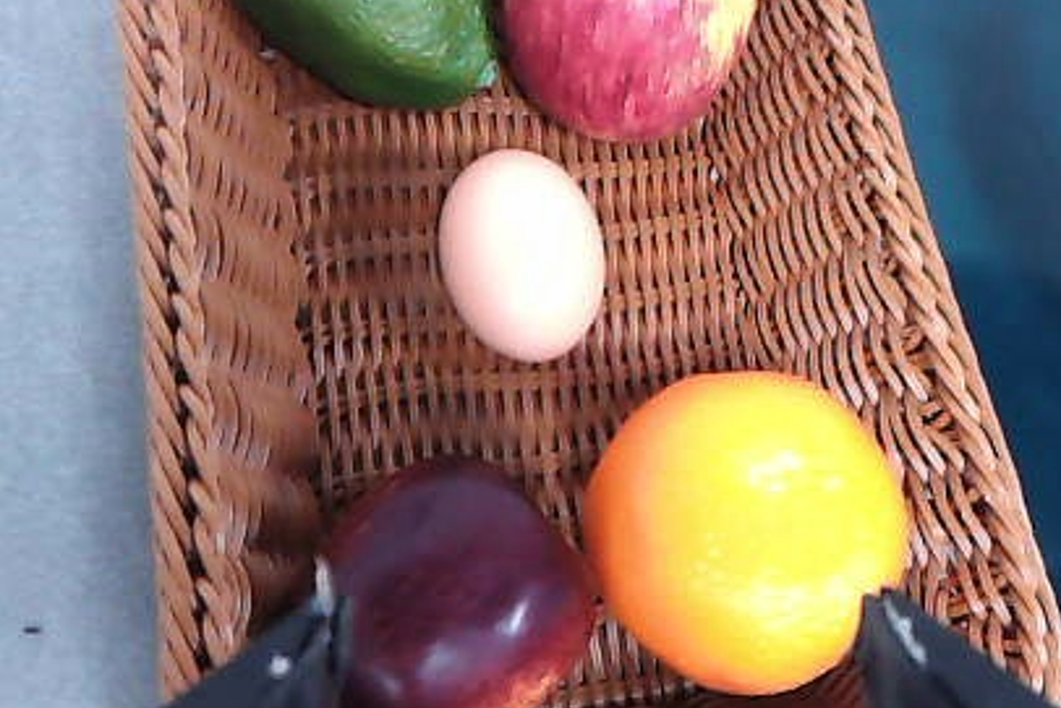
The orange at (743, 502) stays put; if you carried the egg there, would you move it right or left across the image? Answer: right
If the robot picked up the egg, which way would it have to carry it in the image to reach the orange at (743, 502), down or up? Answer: down
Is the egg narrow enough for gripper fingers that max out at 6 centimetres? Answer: yes
